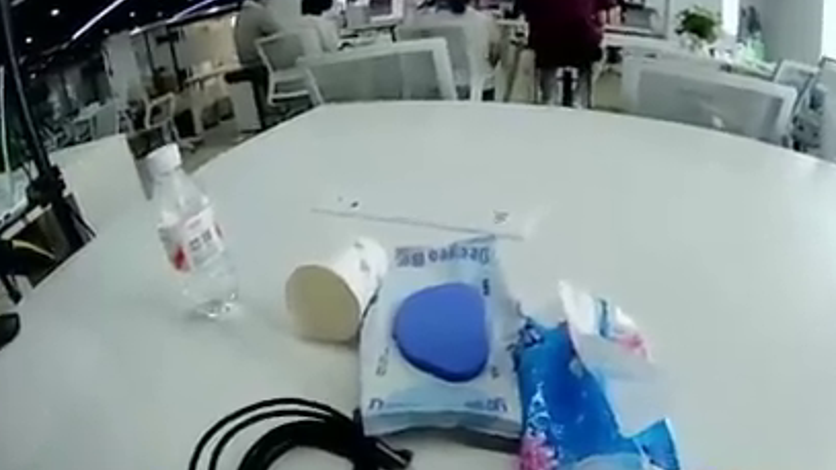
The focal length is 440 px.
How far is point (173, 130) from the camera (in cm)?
394.6
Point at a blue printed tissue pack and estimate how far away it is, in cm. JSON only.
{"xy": [598, 440], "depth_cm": 21.8}
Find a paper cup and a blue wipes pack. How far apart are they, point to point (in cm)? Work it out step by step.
Paper cup: at (329, 294), depth ≈ 34.8 cm
Blue wipes pack: at (440, 327), depth ≈ 34.9 cm
Difference in the image plane ≈ 9.4 cm
Depth difference = 34.9 - 34.8 = 0.1 cm
Distance = sqrt(difference in the image plane^2 + depth difference^2) = sqrt(9.4^2 + 0.1^2) = 9.4 cm
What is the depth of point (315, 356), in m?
0.363
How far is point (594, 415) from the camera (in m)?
0.235
